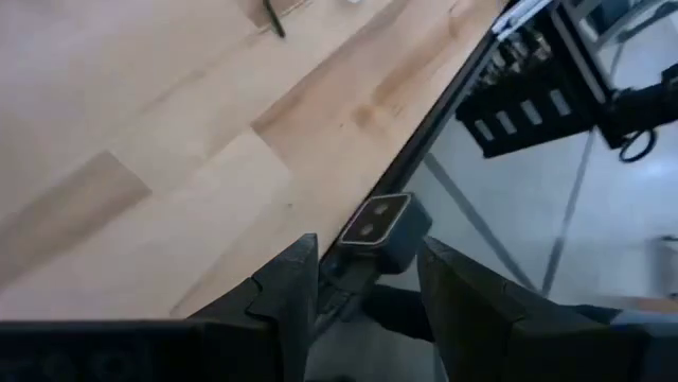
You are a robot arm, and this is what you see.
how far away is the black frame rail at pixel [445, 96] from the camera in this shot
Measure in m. 0.334
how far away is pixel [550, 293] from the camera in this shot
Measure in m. 1.855
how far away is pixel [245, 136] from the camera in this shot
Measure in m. 0.218
